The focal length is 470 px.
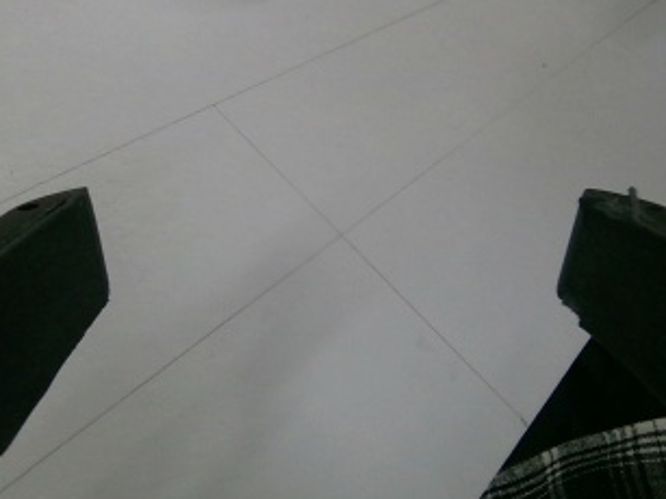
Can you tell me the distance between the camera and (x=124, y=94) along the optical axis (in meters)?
0.218

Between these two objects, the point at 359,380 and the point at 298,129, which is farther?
the point at 298,129

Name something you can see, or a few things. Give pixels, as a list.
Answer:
- plaid sleeve (623, 474)

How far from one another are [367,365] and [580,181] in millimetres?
177

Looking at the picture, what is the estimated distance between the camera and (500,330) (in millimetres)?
211

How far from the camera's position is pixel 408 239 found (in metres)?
0.222

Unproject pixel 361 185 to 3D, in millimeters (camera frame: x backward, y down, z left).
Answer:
(-231, -31, -13)

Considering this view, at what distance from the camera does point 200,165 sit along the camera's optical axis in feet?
0.689

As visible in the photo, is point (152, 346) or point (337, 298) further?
point (337, 298)

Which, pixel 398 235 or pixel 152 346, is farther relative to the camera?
pixel 398 235

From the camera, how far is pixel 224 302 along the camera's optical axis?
18.1 cm

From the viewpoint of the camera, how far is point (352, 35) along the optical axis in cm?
28.8

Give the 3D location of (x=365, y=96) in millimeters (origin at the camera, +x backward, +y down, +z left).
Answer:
(-264, -85, -17)

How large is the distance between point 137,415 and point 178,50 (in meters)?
0.185

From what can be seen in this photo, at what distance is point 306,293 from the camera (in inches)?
7.61

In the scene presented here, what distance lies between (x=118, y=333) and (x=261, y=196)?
8.5 centimetres

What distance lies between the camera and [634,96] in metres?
0.336

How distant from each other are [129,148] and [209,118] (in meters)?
0.042
